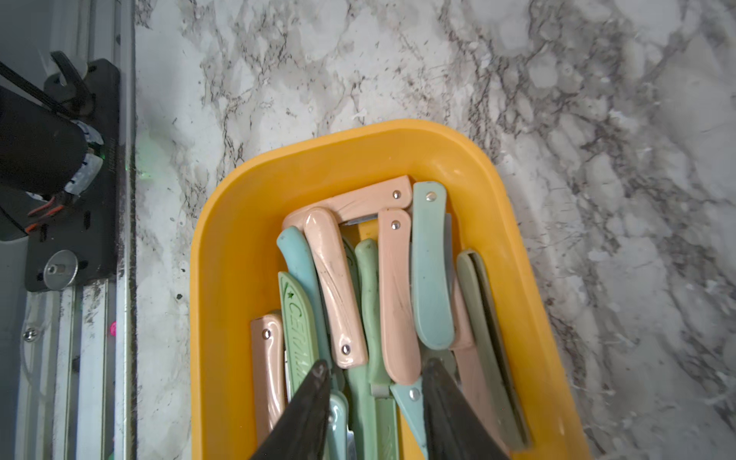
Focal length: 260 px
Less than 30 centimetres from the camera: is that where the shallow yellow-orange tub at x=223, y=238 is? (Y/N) Y
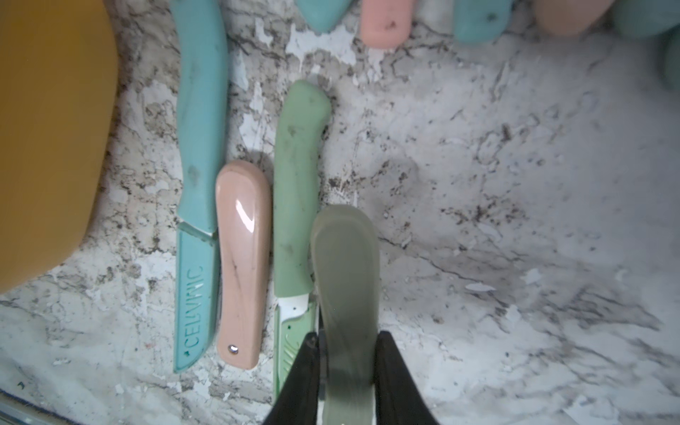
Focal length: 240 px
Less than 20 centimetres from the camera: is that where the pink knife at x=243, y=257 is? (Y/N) Y
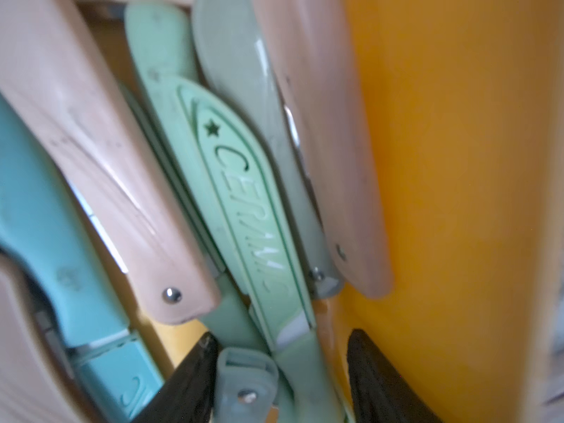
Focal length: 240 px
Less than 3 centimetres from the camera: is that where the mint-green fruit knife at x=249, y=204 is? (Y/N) N
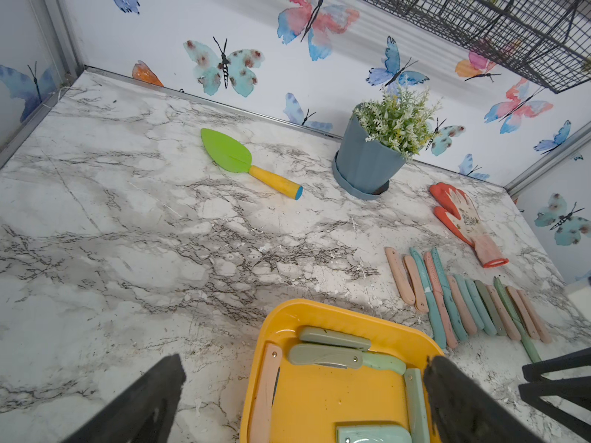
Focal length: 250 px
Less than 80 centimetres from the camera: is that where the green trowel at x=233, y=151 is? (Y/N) Y
